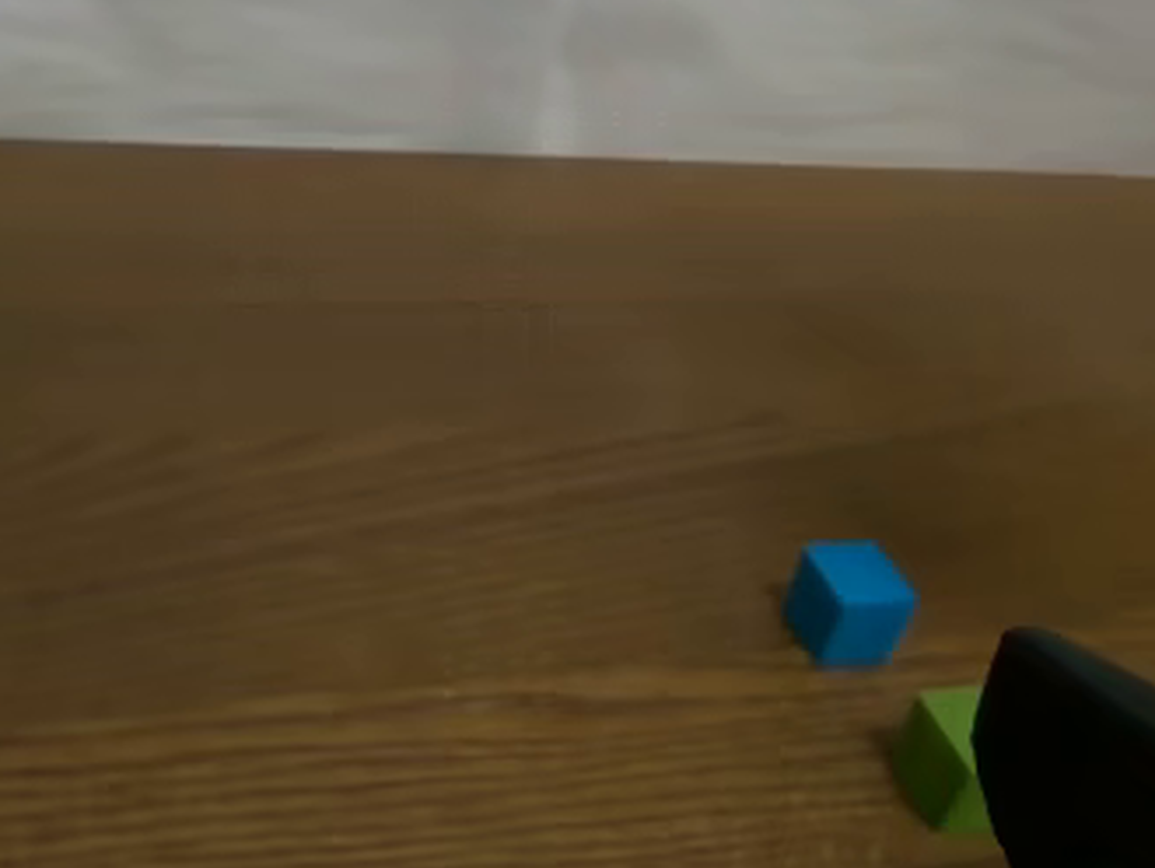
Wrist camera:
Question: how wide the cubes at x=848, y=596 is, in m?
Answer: 0.039 m

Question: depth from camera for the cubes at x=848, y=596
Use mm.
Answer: 351 mm

